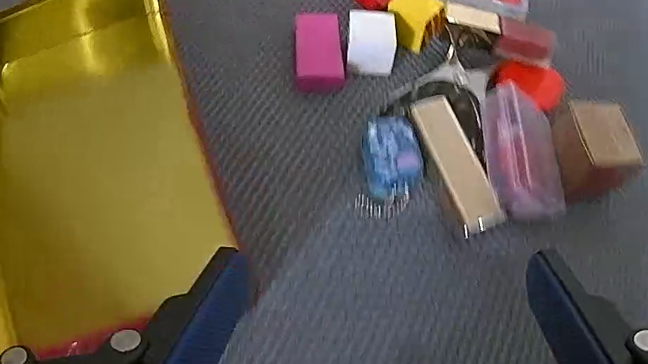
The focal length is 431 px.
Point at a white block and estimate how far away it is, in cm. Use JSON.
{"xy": [372, 42], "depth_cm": 27.3}
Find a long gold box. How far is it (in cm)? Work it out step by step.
Location: (457, 168)
Opposite edges: (437, 173), (477, 154)
Size in pixels = sqrt((477 - 437)^2 + (173 - 154)^2) = 44 px
Physical size ≈ 2.5 cm
Distance = focal length * physical size / size in pixels = 431 * 2.5 / 44 = 24.5 cm
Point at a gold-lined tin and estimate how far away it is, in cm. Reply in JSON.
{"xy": [66, 154], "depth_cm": 21.9}
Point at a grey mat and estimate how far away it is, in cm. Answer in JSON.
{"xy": [394, 315], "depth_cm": 20.6}
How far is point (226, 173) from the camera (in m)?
0.235
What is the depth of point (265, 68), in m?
0.282
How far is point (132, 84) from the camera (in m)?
0.254
